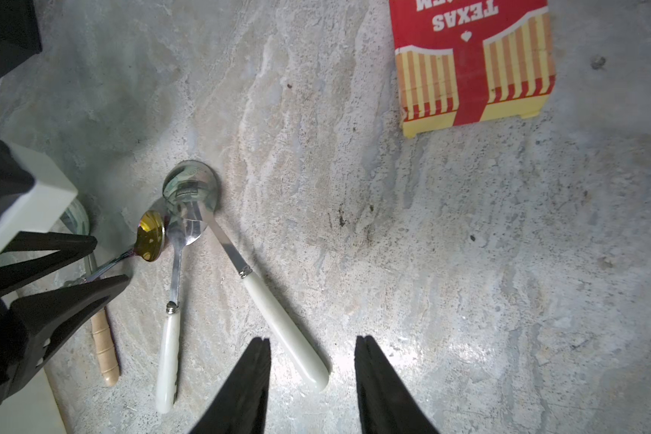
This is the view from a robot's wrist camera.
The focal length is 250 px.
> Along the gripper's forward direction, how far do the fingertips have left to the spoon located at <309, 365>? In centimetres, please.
approximately 3.7 cm
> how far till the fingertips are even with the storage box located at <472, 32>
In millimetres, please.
approximately 76 mm
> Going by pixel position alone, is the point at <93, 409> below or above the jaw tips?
below
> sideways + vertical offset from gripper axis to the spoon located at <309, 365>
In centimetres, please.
0.1 cm to the right and 6.5 cm down
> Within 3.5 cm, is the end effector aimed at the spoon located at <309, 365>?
no
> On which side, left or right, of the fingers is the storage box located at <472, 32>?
right
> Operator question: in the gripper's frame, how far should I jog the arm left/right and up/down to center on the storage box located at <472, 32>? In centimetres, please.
7.6 cm to the right and 10.3 cm up
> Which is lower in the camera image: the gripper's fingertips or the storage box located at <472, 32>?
the gripper's fingertips
